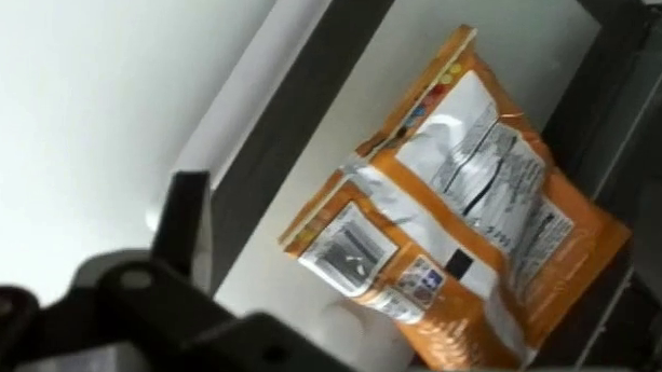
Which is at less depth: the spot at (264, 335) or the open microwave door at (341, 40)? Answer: the spot at (264, 335)
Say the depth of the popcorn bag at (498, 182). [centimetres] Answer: 37.2 centimetres
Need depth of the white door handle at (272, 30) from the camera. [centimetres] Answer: 37.0 centimetres
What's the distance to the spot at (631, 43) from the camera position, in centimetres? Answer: 44.4 centimetres
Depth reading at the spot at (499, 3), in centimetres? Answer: 39.1 centimetres
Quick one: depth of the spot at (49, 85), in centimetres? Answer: 35.3 centimetres
